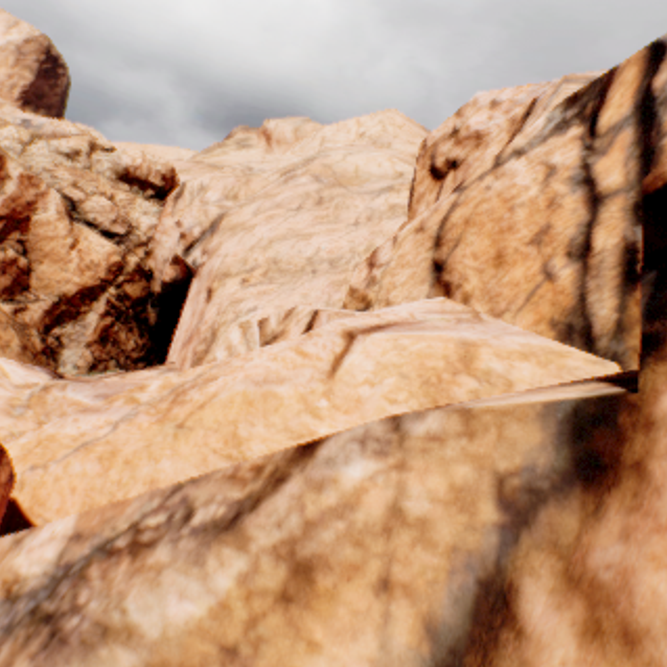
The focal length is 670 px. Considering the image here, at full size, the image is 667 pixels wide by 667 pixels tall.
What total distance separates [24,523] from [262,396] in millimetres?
4256

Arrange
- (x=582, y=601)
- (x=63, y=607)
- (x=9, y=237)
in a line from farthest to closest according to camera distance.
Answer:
(x=9, y=237), (x=63, y=607), (x=582, y=601)

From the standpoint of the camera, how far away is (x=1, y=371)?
1869 centimetres

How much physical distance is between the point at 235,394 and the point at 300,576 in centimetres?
738

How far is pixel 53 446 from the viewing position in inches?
496

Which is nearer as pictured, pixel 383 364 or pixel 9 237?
pixel 383 364

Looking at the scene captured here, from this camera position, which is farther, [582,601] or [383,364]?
[383,364]

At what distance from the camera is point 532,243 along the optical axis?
12.5 metres

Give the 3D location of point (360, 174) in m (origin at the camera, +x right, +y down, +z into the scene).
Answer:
(1.03, -6.07, 24.64)

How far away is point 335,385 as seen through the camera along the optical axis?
1122 cm

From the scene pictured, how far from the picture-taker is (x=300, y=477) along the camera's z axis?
4.74 m

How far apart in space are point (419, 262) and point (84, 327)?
57.8 ft

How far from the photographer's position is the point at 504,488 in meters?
4.06

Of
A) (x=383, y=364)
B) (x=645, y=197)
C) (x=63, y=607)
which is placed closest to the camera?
(x=63, y=607)

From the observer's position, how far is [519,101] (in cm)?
1851

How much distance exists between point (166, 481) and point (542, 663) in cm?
799

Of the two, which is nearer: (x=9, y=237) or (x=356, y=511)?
(x=356, y=511)

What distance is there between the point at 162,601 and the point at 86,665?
0.60m

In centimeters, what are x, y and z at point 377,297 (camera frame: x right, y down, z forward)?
(108, -95, 1634)

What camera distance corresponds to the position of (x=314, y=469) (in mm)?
4722

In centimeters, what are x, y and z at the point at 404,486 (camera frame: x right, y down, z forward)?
(46, 95, 443)

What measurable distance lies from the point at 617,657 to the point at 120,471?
30.9ft

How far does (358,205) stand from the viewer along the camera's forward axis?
22867 millimetres
